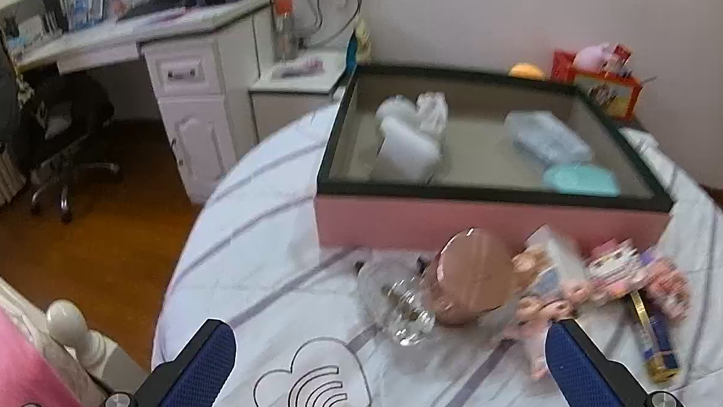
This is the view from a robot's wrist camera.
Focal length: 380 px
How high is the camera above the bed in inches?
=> about 7.7 inches
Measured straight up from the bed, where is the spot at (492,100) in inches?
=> about 0.9 inches
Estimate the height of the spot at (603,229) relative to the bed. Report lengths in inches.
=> about 1.0 inches
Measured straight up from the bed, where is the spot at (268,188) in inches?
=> about 0.0 inches
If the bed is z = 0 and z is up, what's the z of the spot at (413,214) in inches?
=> about 1.3 inches
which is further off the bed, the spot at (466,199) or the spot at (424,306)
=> the spot at (466,199)
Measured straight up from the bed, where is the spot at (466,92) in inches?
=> about 1.1 inches
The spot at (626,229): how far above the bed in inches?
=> about 1.0 inches
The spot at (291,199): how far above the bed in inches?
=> about 0.0 inches
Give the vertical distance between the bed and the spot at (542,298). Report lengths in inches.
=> about 1.1 inches
